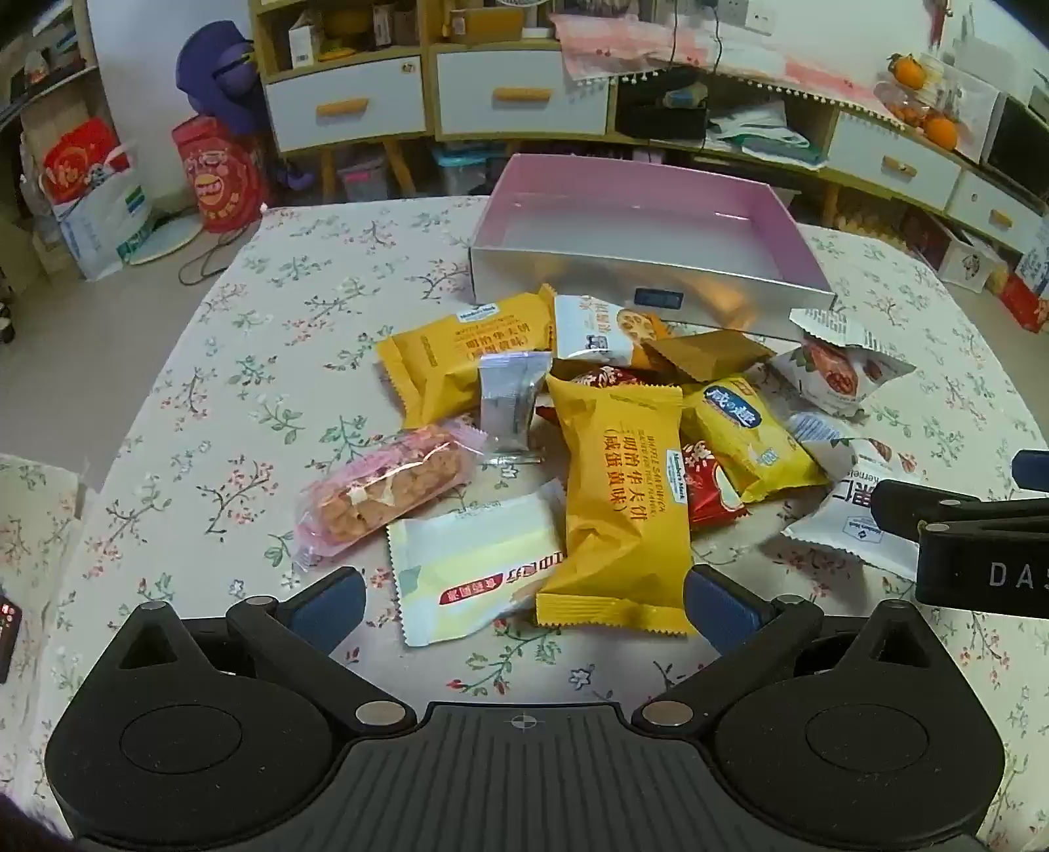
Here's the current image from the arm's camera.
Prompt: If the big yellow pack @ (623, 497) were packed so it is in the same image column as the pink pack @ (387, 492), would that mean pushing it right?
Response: no

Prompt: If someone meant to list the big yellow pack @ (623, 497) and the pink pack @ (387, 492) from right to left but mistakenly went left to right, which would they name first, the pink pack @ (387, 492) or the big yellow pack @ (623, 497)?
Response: the pink pack

